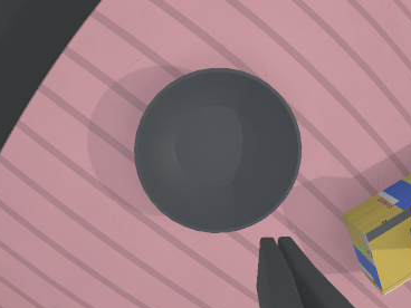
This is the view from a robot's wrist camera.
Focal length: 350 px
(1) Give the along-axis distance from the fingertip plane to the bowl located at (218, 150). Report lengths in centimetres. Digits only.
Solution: 19.2
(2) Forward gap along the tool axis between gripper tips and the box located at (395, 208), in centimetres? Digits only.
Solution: 15.6
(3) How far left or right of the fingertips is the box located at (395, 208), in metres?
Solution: right 0.160
